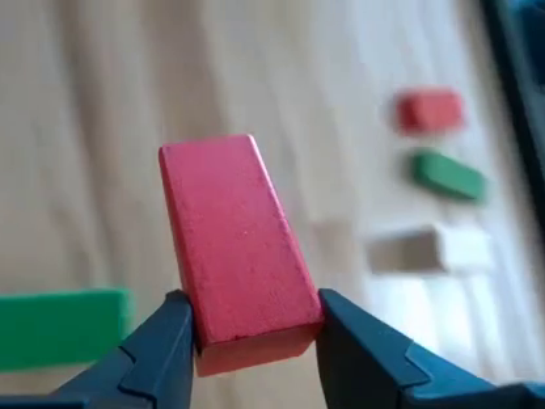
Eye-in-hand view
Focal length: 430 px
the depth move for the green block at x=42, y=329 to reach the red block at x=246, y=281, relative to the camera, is closer
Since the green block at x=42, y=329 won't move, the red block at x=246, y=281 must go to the left in the image to meet it.
